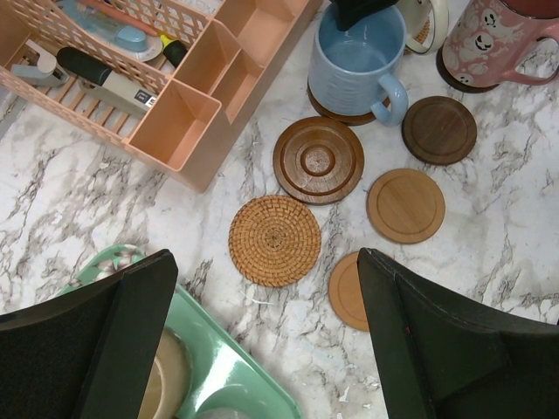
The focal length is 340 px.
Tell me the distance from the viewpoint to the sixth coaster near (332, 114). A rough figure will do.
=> 42 centimetres
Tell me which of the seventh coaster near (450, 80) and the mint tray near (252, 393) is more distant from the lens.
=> the seventh coaster
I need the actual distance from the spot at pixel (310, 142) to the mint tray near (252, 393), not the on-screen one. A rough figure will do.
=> 29 centimetres
